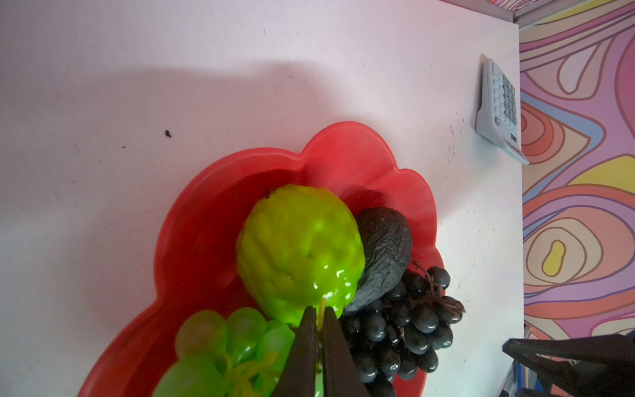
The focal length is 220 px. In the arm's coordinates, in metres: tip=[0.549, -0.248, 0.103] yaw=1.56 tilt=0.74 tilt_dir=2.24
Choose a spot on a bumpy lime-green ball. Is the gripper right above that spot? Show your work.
Bumpy lime-green ball: at (301, 261)
Going straight down, the gripper lands at: (301, 307)
Offset right in the image: about -0.001 m
Offset up in the image: about 0.021 m
Image right, in the arm's axes = (cos(yaw), sin(yaw)) = (cos(1.56), sin(1.56)) = (0.011, 1.000)
Image up, in the arm's axes = (-sin(yaw), cos(yaw)) = (-1.000, 0.011)
Move = offset right * image right + offset up * image up = -0.001 * (0.011, 1.000) + 0.021 * (-1.000, 0.011) = (-0.021, -0.001) m
Target = tip + move = (0.549, -0.248) + (-0.021, -0.001) = (0.528, -0.249) m
Length of the move = sqrt((-0.021)^2 + (-0.001)^2) = 0.021 m
Lined up (within 0.02 m)? 0.021 >= 0.02, so no
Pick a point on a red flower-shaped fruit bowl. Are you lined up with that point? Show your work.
Red flower-shaped fruit bowl: at (345, 161)
Going straight down, the gripper lands at: (301, 307)
Offset right in the image: about 0.055 m
Offset up in the image: about 0.071 m
Image right, in the arm's axes = (cos(yaw), sin(yaw)) = (cos(1.56), sin(1.56)) = (0.011, 1.000)
Image up, in the arm's axes = (-sin(yaw), cos(yaw)) = (-1.000, 0.011)
Move = offset right * image right + offset up * image up = 0.055 * (0.011, 1.000) + 0.071 * (-1.000, 0.011) = (-0.070, 0.056) m
Target = tip + move = (0.549, -0.248) + (-0.070, 0.056) = (0.479, -0.192) m
Length of the move = sqrt((-0.070)^2 + 0.056^2) = 0.090 m
Lined up (within 0.02 m)? 0.090 >= 0.02, so no
